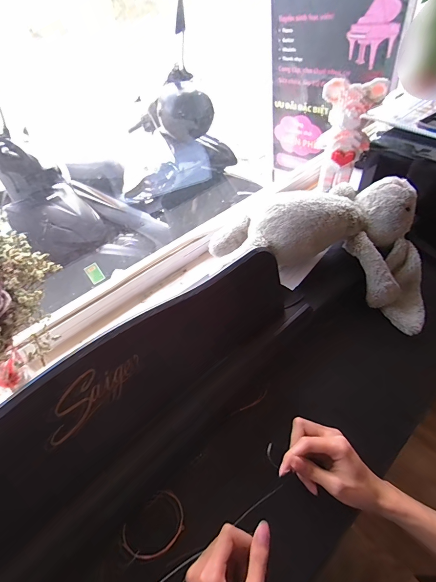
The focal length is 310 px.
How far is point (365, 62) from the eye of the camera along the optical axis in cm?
156.5

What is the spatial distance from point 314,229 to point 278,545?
0.56m

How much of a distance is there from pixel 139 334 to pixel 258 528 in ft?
0.98

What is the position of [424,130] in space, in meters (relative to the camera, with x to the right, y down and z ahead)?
(0.480, -0.373, 0.730)

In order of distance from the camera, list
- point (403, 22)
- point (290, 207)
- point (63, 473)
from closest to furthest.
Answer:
1. point (63, 473)
2. point (290, 207)
3. point (403, 22)

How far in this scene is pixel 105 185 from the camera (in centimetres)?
166.7

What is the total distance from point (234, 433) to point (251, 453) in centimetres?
3.8

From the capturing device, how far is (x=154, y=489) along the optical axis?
444 mm

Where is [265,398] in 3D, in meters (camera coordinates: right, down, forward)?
(0.075, 0.169, 0.492)

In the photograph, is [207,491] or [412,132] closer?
[207,491]

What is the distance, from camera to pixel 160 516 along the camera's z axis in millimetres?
389

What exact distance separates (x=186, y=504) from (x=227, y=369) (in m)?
0.20

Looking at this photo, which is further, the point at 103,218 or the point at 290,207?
the point at 103,218

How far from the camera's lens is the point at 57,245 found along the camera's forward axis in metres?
1.09

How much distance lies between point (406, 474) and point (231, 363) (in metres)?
0.99

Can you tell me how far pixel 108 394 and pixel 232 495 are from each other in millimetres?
254

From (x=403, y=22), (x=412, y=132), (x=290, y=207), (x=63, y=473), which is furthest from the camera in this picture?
(x=403, y=22)

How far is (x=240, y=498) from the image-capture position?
45.6 cm

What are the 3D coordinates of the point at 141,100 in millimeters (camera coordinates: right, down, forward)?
(-421, -1044, 1726)

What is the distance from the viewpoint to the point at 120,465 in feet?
1.45

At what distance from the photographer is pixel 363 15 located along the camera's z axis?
145.7 cm

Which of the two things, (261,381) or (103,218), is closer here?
(261,381)

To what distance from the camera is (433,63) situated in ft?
3.97
